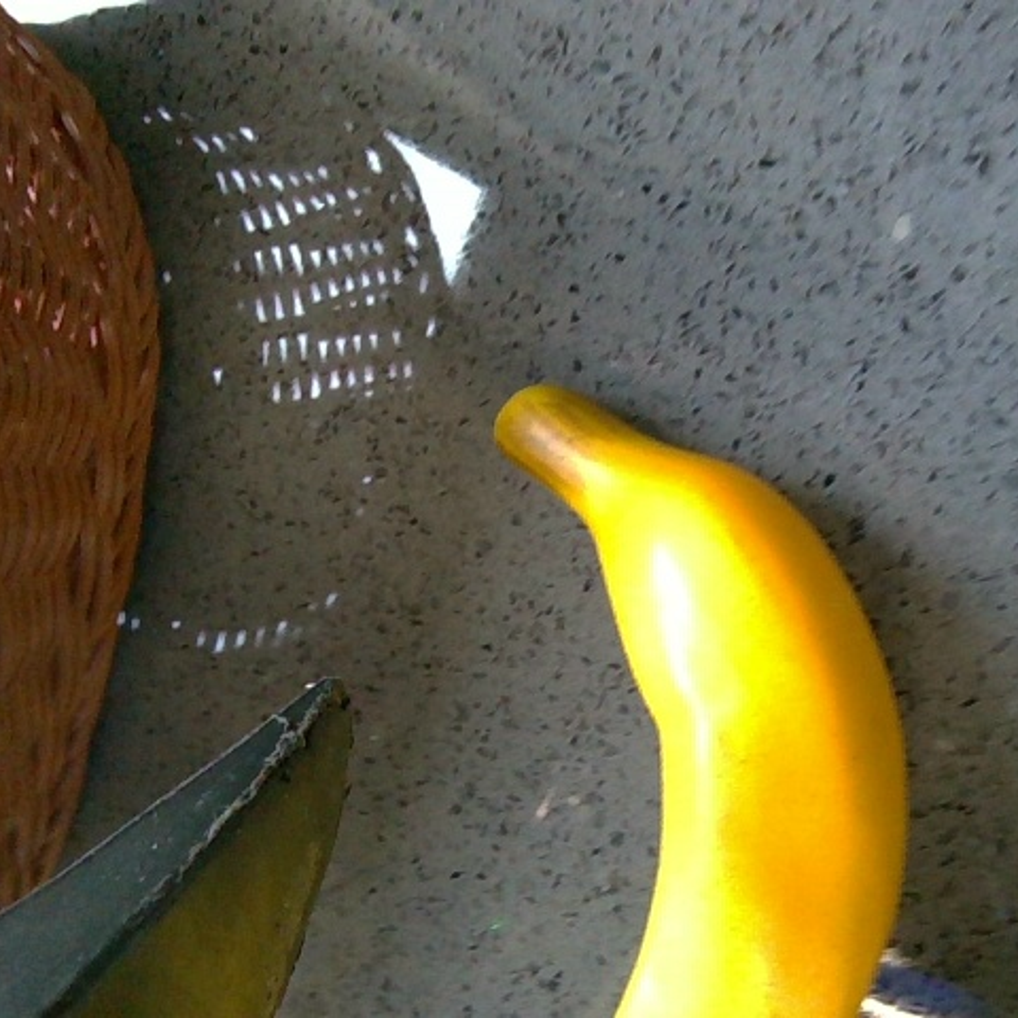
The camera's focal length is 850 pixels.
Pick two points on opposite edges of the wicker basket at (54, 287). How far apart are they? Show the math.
Real size ≈ 18.3 cm
Opposite edges: (56, 60), (56, 862)
Size in the image = 862 - 60 = 802 px
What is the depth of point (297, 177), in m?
0.18
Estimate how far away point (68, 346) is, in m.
0.16
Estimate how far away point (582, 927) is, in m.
0.17
